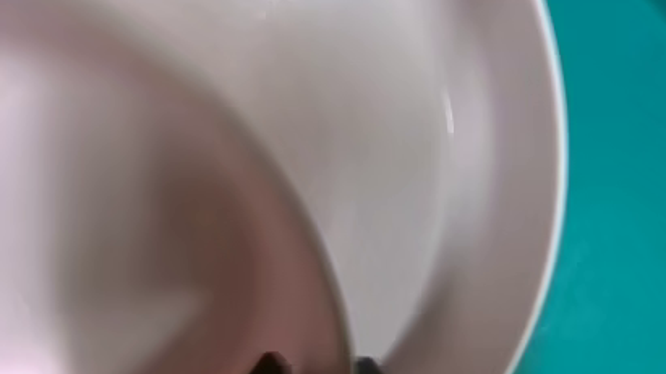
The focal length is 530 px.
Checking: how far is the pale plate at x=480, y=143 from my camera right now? The distance between the lens and the pale plate at x=480, y=143 is 11.7 centimetres.
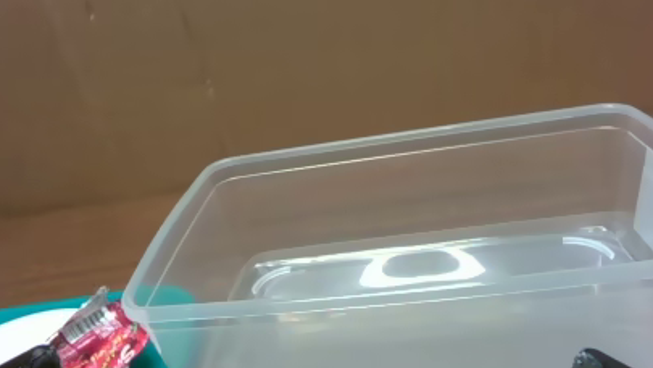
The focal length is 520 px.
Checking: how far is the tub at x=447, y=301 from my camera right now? The distance between the lens and the tub at x=447, y=301 is 24.3 centimetres.
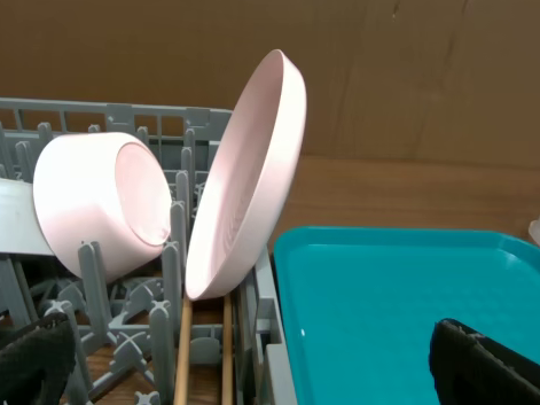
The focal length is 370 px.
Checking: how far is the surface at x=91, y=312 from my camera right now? The distance between the lens and the surface at x=91, y=312 is 25.4 centimetres.
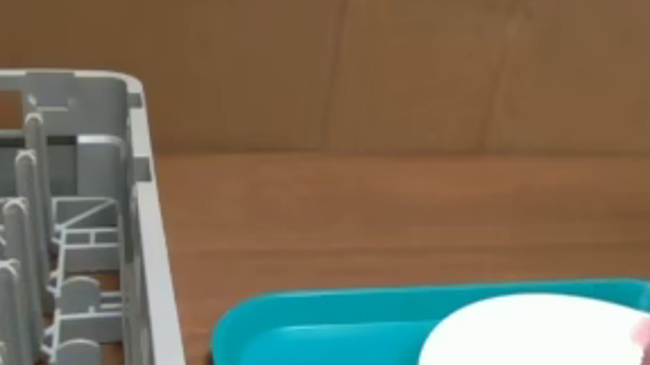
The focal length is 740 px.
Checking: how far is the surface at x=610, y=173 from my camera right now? The distance between the lens and the surface at x=610, y=173 is 66.7 centimetres.
